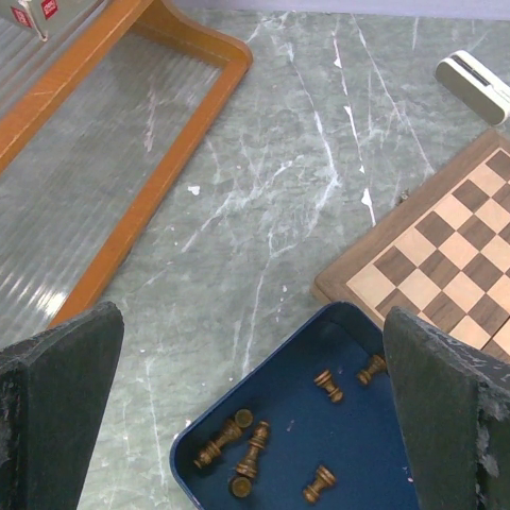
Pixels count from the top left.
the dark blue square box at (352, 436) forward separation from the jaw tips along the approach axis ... 4.5 centimeters
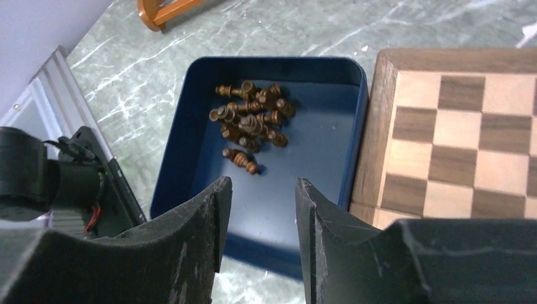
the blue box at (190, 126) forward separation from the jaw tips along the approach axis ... 13.7 centimeters
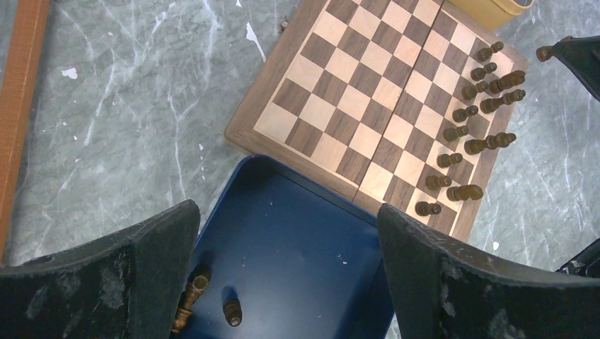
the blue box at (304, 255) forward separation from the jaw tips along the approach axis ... 5.1 centimeters
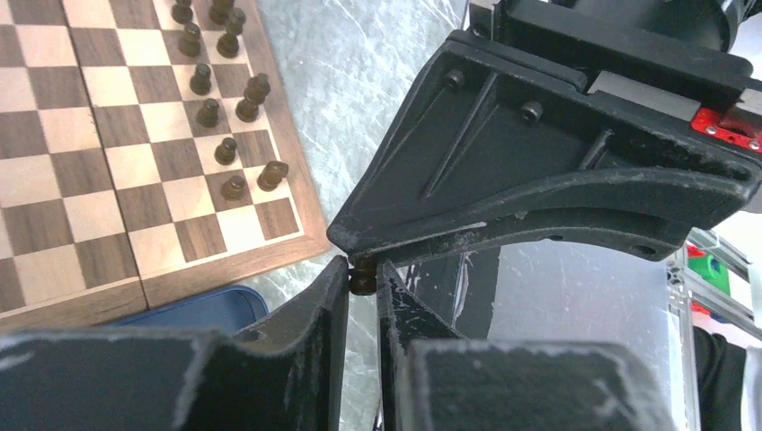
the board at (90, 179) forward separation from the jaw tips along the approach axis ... 10.1 centimeters
